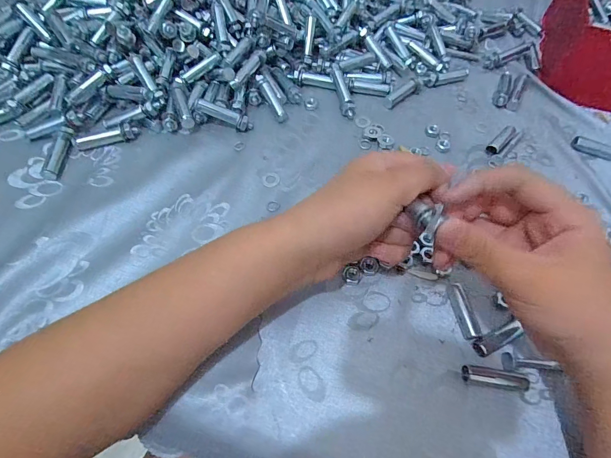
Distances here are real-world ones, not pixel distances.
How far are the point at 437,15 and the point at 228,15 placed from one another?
0.25 metres

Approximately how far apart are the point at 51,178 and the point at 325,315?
10.19 inches

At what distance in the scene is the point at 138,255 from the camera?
26.5 centimetres

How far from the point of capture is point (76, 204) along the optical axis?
0.28 metres

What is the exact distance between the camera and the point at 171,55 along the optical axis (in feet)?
1.17

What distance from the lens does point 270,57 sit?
36.8 centimetres

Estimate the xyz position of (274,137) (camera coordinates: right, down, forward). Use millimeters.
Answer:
(-29, -89, 334)

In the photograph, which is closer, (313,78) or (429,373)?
(429,373)

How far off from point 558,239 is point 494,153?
17.5 cm

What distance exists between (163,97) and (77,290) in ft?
0.63

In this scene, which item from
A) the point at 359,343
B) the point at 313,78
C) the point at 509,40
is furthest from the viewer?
the point at 509,40

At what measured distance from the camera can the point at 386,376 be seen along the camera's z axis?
0.23 meters

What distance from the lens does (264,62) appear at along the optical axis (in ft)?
1.19

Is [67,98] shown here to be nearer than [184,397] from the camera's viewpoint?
No

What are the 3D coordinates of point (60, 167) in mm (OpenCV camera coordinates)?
(-215, -54, 303)

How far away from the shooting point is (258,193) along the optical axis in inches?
11.76

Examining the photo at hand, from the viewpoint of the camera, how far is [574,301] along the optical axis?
0.17m

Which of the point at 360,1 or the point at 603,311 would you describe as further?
the point at 360,1

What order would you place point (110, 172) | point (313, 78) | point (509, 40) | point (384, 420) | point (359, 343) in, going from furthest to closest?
1. point (509, 40)
2. point (313, 78)
3. point (110, 172)
4. point (359, 343)
5. point (384, 420)

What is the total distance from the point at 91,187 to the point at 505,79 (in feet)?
1.42

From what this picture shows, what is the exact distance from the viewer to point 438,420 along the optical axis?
21.9 centimetres

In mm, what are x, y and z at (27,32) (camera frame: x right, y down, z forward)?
(-275, -194, 341)

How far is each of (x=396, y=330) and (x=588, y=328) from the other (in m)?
0.11
